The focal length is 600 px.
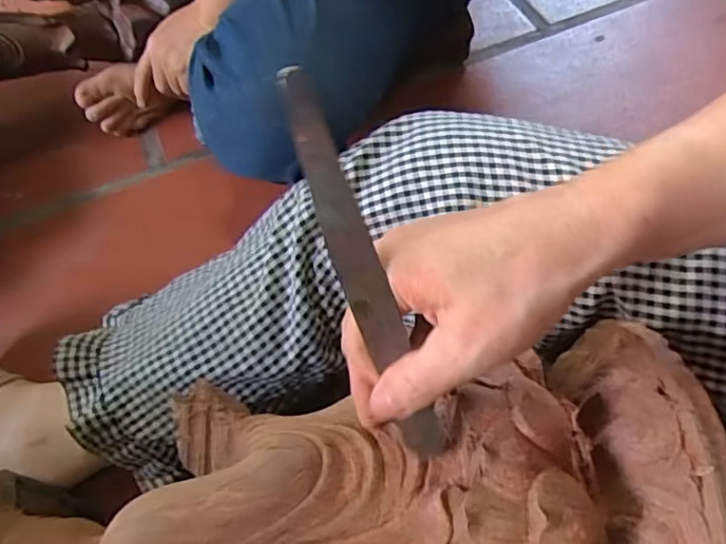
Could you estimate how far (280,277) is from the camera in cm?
41.9

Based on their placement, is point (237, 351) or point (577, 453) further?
point (237, 351)

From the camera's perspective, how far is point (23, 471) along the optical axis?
45.4 centimetres

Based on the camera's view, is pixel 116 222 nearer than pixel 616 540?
No

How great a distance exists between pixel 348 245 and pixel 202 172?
1.558 feet

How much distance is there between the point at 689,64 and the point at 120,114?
2.245ft

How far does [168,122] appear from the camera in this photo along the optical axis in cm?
71.6

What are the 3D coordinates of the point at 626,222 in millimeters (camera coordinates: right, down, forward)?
(98, -18, 221)

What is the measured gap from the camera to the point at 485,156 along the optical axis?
1.396 ft

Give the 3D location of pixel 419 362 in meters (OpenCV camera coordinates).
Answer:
(0.022, 0.035, 0.232)

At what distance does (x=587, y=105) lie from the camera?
0.698 meters

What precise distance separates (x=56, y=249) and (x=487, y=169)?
465 mm

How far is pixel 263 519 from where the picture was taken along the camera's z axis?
262 mm

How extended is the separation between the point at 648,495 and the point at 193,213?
1.727ft

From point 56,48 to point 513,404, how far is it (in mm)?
623

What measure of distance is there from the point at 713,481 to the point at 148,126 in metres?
0.679

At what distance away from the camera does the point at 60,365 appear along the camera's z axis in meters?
0.451

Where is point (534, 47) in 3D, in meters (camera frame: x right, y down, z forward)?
(0.217, -0.285, 0.755)

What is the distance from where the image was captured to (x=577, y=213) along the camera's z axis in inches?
8.85

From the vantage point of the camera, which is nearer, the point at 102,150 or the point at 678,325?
the point at 678,325

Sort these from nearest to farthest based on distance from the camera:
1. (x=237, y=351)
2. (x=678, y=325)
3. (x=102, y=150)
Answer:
(x=678, y=325) → (x=237, y=351) → (x=102, y=150)

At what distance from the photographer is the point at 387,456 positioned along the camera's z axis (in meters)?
0.281

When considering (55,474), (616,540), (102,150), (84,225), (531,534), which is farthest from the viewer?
(102,150)
